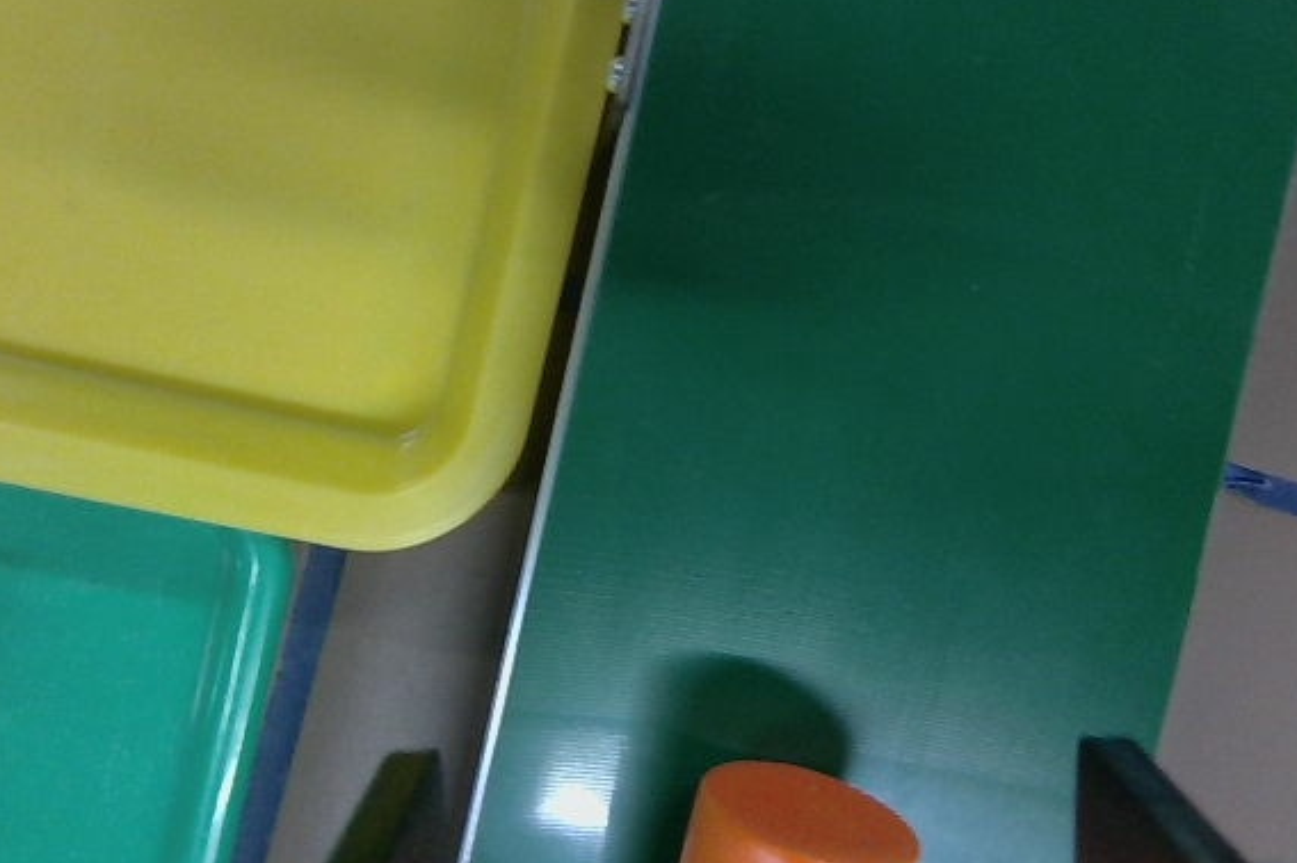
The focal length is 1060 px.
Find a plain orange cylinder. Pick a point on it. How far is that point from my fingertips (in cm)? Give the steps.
Where the fingertips would meet: at (753, 778), depth: about 16.0 cm
Plain orange cylinder: at (793, 855), depth: about 20.0 cm
Forward = object depth - fingertip depth = 20.0 - 16.0 = 4.0 cm
Right of the fingertips: about 1.0 cm
Down from the fingertips: about 3.0 cm
Straight-line distance = sqrt(forward^2 + right^2 + down^2) = sqrt(4.0^2 + 1.0^2 + 3.0^2) = 5.1 cm
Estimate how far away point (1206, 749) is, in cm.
32.1
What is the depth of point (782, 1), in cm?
22.3
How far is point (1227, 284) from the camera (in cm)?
23.9
